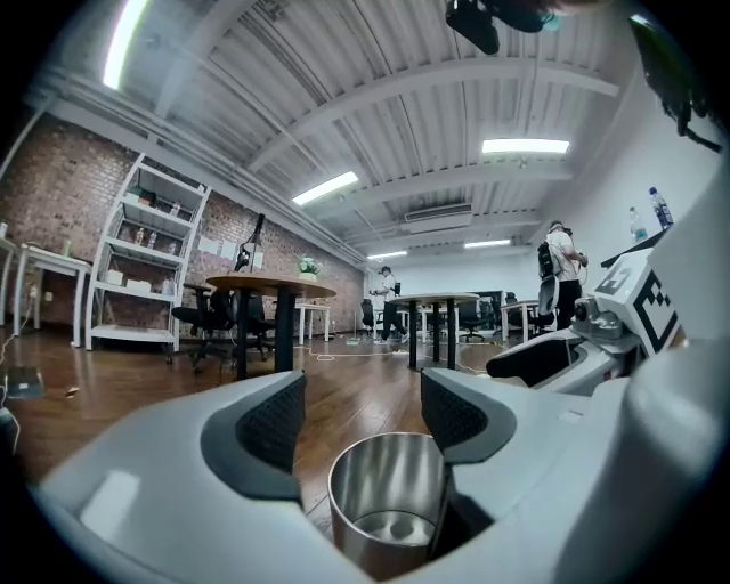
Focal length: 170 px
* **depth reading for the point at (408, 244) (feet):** 17.3
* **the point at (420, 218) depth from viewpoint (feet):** 11.4
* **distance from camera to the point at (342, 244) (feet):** 15.7
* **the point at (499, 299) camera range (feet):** 14.2
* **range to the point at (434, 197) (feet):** 10.8
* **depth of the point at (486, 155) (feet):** 6.7
